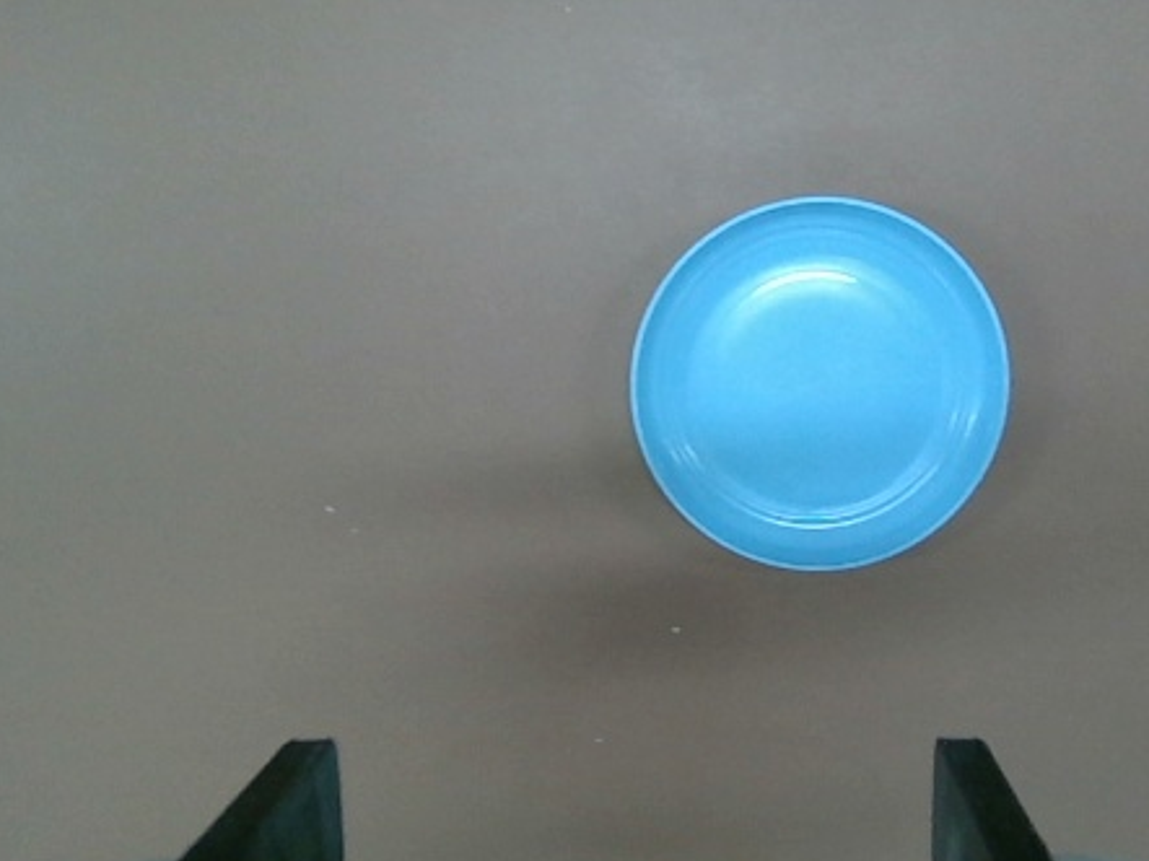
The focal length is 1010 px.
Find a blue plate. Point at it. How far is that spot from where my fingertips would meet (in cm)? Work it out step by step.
Where the fingertips would meet: at (640, 762), depth ≈ 16.4 cm
Blue plate: at (818, 364), depth ≈ 54.1 cm
Forward = object depth − fingertip depth = 54.1 − 16.4 = 37.7 cm
Right of the fingertips ≈ 7.2 cm
Down from the fingertips ≈ -7.2 cm
Distance = √(forward² + right² + down²) = √(37.7² + 7.2² + (-7.2)²) = 39.1 cm
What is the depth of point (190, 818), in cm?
58.6
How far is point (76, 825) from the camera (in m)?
0.588
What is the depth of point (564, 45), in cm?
52.8
